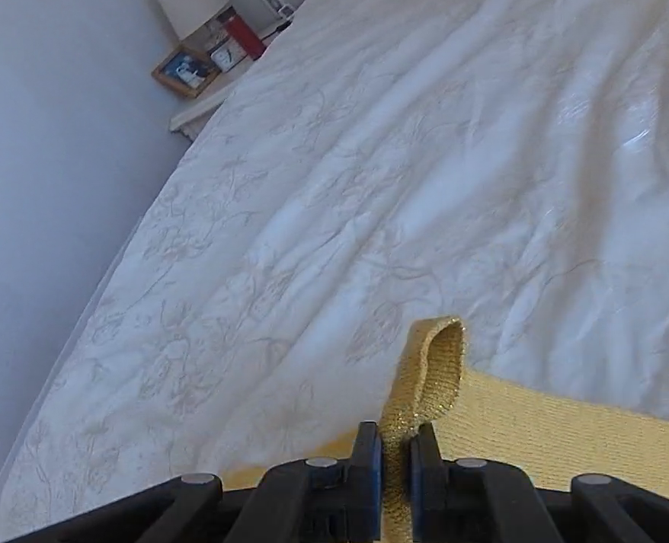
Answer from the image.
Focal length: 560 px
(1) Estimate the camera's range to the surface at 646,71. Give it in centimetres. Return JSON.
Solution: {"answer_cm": 43.6}
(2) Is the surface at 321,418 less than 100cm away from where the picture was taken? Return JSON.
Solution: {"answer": true}
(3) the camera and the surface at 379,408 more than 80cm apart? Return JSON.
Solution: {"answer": false}
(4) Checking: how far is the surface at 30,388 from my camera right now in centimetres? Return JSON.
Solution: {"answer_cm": 128.8}
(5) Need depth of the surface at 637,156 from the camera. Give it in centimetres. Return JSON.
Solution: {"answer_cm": 37.7}
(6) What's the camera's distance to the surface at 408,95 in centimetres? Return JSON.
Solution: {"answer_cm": 65.4}
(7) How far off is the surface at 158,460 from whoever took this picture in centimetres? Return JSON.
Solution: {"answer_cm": 51.7}
